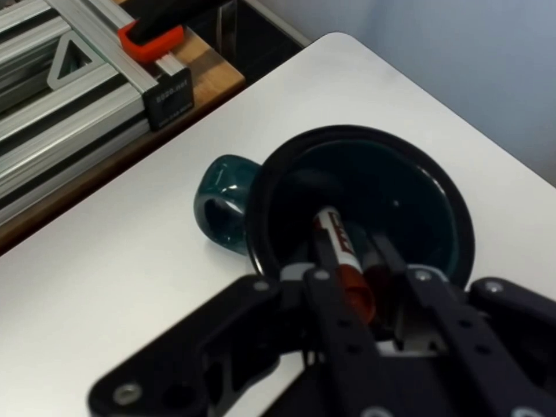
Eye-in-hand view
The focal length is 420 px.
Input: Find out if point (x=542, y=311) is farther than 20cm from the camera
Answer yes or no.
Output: No.
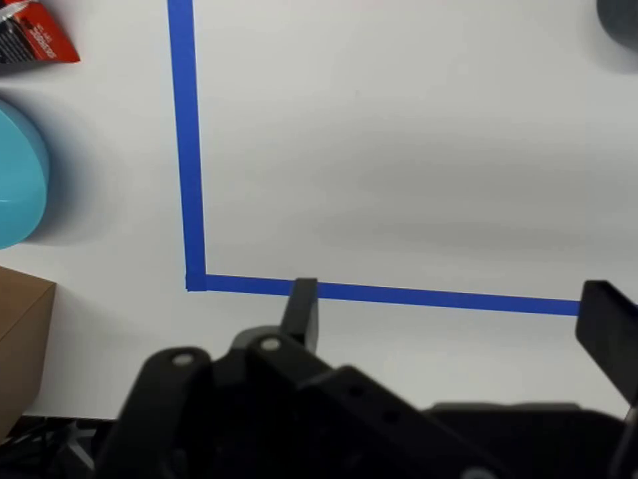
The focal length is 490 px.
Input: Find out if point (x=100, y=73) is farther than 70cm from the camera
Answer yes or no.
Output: No.
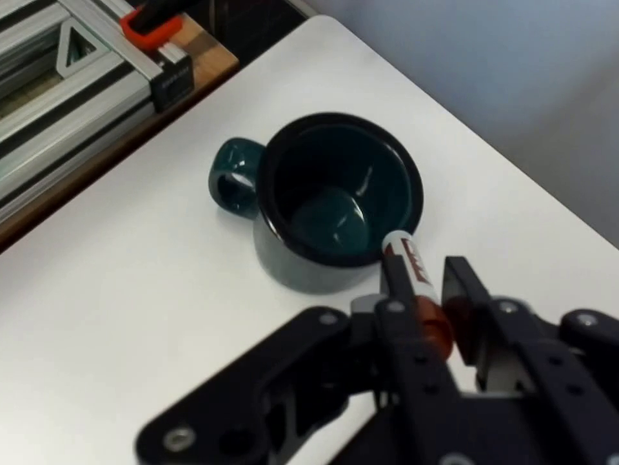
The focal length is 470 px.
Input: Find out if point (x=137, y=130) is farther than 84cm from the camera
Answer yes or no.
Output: No.
